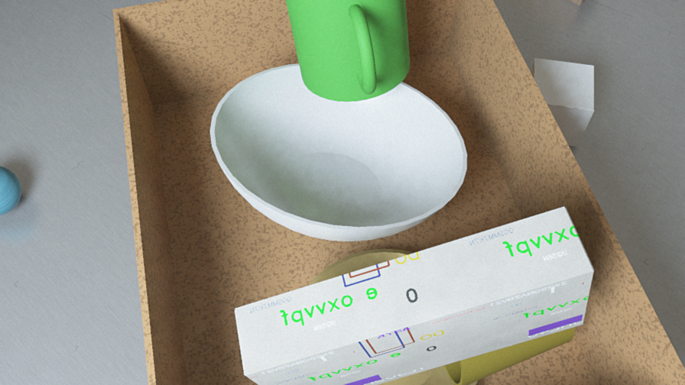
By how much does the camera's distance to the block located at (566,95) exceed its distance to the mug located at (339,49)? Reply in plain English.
The range offset of the block located at (566,95) beyond the mug located at (339,49) is 9.5 cm.
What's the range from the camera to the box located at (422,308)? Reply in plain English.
The depth of the box located at (422,308) is 36.1 cm.
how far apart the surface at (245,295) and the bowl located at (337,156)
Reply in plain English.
The distance from the surface at (245,295) to the bowl located at (337,156) is 13.5 cm.
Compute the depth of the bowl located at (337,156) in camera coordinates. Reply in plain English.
The bowl located at (337,156) is at a depth of 58.0 cm.
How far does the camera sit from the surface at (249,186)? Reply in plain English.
From where the picture was taken, the surface at (249,186) is about 51.9 cm away.
